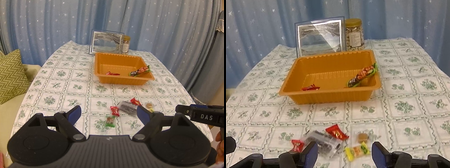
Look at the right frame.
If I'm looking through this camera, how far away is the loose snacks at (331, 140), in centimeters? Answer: Close to 34.5 cm.
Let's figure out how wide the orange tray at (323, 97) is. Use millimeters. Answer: Just about 273 mm.
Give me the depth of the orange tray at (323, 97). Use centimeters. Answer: It's roughly 44.5 cm from the lens.
